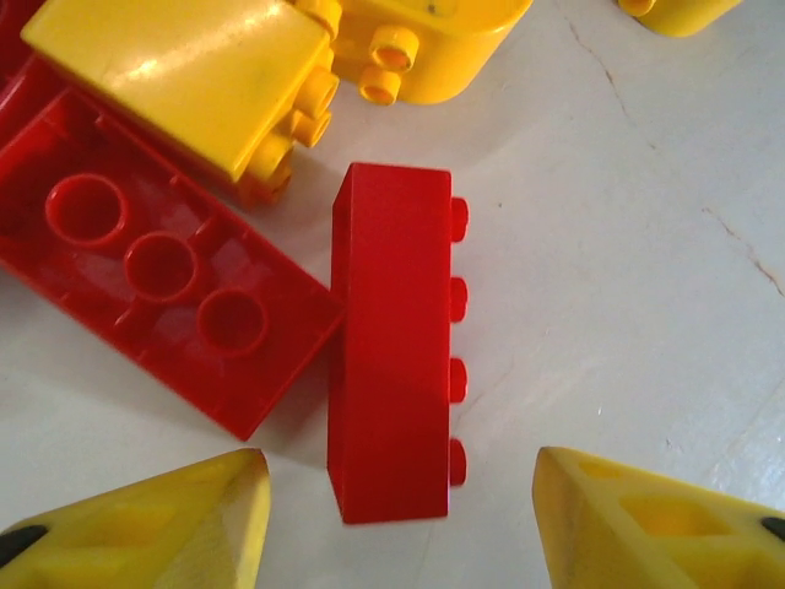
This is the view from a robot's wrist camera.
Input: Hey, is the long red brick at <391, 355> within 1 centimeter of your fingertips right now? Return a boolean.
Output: false
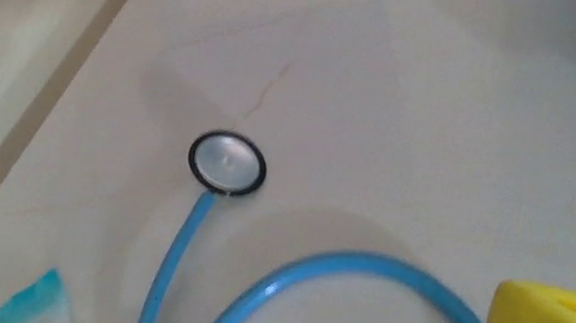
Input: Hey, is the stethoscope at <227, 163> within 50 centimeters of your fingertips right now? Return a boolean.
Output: true
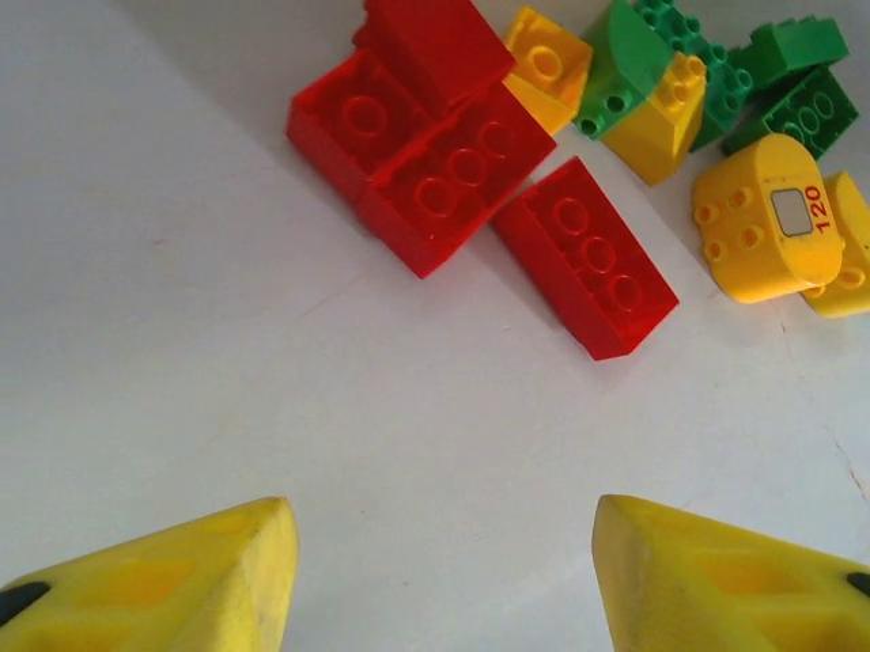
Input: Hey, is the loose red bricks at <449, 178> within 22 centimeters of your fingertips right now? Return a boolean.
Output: true
